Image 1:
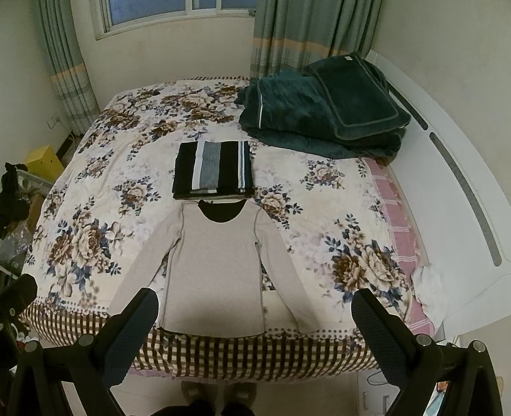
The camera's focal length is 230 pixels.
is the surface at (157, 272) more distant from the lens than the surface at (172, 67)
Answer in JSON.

{"value": false}

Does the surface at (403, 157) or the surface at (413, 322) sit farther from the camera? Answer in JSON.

{"value": "surface at (403, 157)"}

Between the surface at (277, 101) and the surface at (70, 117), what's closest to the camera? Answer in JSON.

{"value": "surface at (277, 101)"}

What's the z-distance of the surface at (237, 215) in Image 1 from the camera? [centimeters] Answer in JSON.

{"value_cm": 80.5}

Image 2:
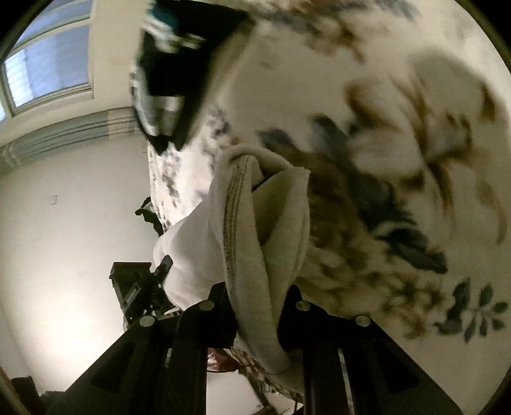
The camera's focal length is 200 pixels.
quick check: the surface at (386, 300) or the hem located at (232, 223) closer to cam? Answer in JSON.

{"value": "hem located at (232, 223)"}

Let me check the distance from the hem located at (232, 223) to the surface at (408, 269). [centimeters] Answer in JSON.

{"value_cm": 14.6}

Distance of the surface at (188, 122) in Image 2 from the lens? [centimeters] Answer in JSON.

{"value_cm": 34.0}

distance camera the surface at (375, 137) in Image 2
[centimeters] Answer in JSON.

{"value_cm": 12.5}

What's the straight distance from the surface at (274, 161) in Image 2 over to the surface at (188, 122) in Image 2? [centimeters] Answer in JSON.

{"value_cm": 30.0}

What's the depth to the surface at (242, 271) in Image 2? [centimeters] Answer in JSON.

{"value_cm": 8.1}

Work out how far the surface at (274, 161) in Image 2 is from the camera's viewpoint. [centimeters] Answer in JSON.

{"value_cm": 12.0}

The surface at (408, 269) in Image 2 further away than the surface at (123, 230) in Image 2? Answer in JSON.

{"value": false}

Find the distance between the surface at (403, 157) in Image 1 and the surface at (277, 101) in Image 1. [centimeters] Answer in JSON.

{"value_cm": 77.8}

